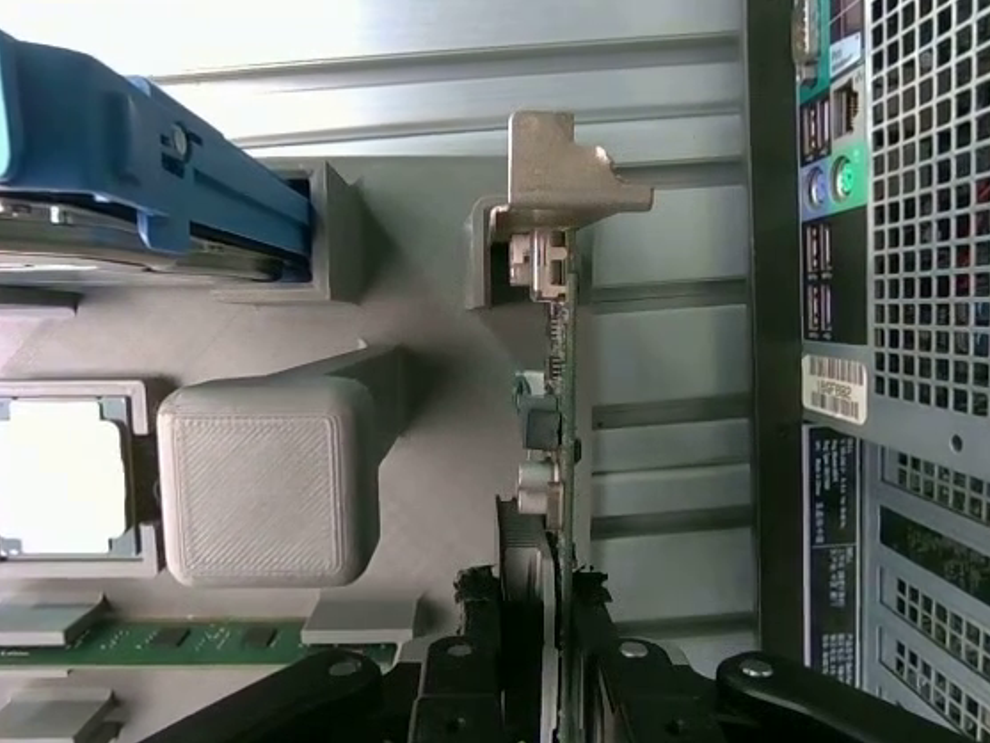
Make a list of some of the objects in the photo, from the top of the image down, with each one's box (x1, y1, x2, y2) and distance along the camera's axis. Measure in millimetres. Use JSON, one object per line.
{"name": "gray plastic block", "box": [213, 162, 366, 306], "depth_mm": 203}
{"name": "gray plastic block", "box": [158, 347, 405, 588], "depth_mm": 96}
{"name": "gray plastic block", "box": [302, 590, 418, 647], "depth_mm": 231}

